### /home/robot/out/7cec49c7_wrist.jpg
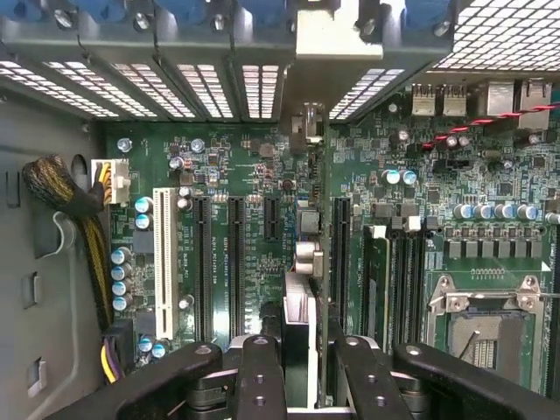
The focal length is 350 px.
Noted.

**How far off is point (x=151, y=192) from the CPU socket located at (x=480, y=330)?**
My estimate is 21.9 cm.

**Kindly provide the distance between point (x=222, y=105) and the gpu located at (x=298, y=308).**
9.8 cm

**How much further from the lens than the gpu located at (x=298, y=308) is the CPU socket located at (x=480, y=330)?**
Just about 9.1 cm.

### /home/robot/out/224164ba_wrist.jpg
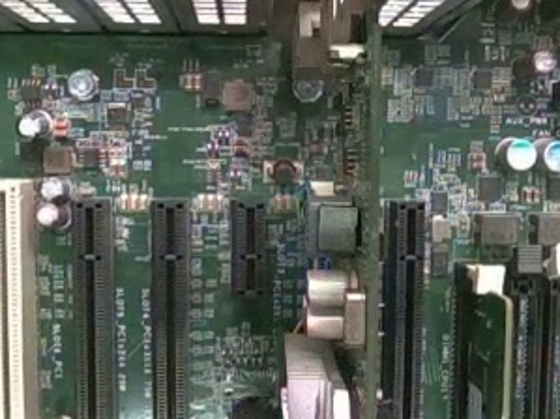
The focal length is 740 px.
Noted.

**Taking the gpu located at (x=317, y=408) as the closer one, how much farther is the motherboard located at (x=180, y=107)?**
Looks like 7.1 cm.

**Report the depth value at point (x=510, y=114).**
About 19.7 cm from the camera.

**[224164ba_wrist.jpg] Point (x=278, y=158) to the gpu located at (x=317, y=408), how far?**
roughly 8.7 cm

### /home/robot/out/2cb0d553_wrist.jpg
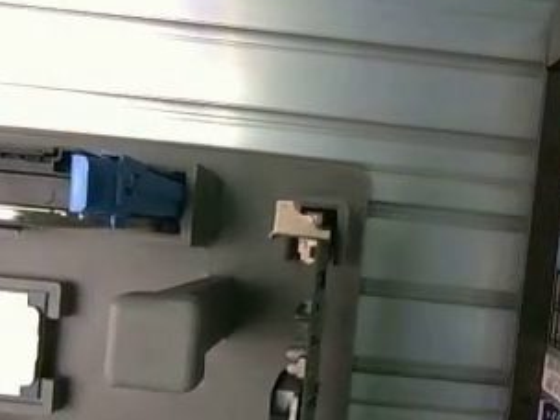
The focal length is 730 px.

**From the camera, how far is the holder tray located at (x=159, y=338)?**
22.6 cm from the camera.

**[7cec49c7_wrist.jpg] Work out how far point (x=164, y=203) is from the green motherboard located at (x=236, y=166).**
It comes to 4.6 cm.

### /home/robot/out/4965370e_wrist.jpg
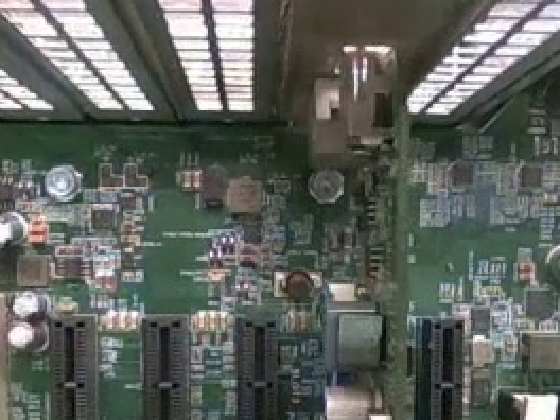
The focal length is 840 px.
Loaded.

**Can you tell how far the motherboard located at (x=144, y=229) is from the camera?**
It's 18.8 cm away.

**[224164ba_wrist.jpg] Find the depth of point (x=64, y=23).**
It's roughly 17.9 cm from the lens.

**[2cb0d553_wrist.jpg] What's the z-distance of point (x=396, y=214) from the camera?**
Looks like 36.5 cm.

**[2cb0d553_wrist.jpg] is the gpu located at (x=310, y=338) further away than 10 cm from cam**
yes

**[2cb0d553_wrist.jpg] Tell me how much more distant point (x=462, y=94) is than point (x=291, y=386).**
Estimated 6.4 cm.

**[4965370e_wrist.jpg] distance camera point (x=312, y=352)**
Close to 18.7 cm.

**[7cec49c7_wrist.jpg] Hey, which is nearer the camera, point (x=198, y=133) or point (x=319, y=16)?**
Point (x=319, y=16) sits closer.

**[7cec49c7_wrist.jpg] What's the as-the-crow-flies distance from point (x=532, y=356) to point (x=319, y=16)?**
It comes to 24.4 cm.

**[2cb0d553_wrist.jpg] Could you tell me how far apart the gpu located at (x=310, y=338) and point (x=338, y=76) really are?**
It's about 14.7 cm.

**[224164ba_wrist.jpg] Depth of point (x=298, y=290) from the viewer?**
That's 19.7 cm.

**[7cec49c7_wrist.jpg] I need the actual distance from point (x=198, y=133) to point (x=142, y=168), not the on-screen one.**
They're about 3.8 cm apart.

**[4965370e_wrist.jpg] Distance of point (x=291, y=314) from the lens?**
About 18.8 cm.

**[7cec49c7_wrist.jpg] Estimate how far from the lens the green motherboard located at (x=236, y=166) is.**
About 20.2 cm.

